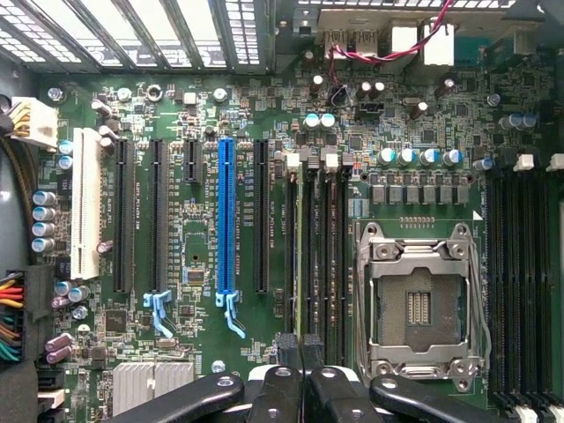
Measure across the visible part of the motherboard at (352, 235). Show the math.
Real span ~ 30.9 cm
Edges: (33, 247), (549, 228)
Span in pixels = sqrt((549 - 33)**2 + (247 - 228)**2) = 516 px
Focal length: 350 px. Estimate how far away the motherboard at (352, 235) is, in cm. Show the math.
Depth = focal length * real span / span in pixels = 350 * 30.9 / 516 = 21.0 cm
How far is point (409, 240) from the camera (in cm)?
21.0
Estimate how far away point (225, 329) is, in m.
0.208
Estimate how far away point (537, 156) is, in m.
0.199
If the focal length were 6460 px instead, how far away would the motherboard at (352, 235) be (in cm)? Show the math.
Depth = focal length * real span / span in pixels = 6460 * 30.9 / 516 = 386.8 cm
